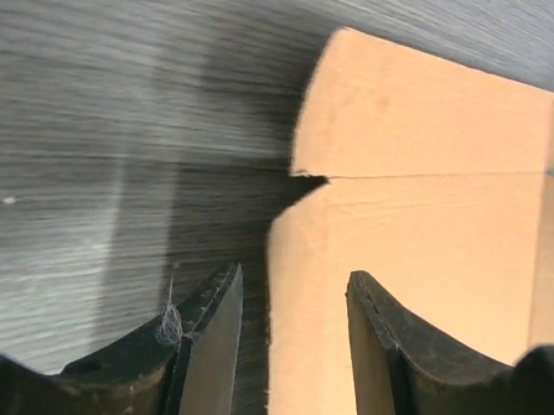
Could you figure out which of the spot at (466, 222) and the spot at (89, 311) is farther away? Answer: The spot at (466, 222)
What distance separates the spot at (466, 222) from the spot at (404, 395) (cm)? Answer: About 25.7 cm
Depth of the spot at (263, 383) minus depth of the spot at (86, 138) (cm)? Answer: About 10.2 cm
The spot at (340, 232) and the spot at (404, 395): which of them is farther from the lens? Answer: The spot at (340, 232)
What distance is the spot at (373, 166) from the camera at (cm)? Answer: About 22.8 cm
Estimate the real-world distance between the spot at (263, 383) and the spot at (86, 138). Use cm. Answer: About 16.1 cm
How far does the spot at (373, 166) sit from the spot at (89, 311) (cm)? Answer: About 13.6 cm
